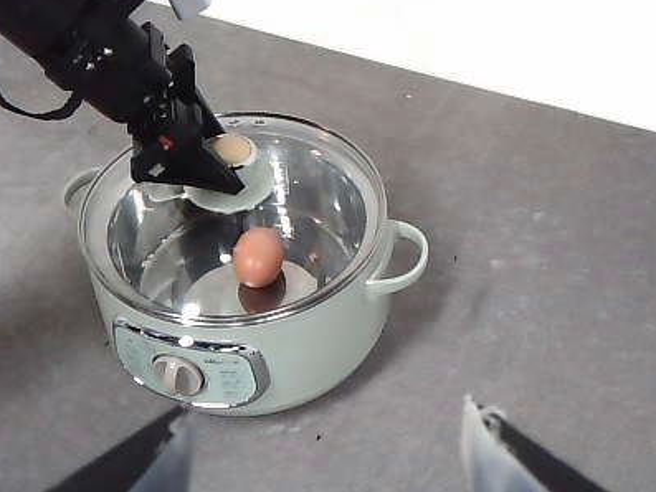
[request] Width across the egg near <260, 248>, please. I need it in centimetres. Reply in plain English.
[reply] Just about 4.2 centimetres.
[request] Depth reading at the lid near <157, 248> in centimetres? Reply in plain English.
[reply] Maybe 65.0 centimetres.
